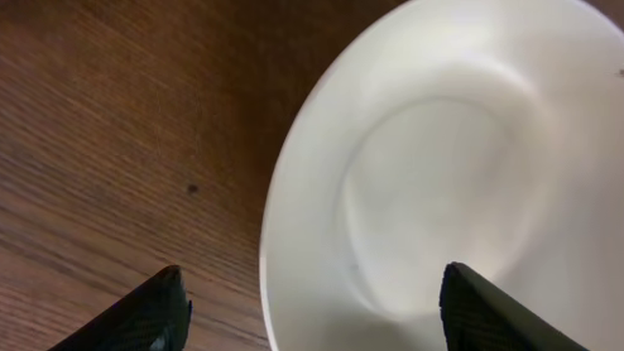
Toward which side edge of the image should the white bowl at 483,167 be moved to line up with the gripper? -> left
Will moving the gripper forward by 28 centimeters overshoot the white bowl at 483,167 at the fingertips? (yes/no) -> yes
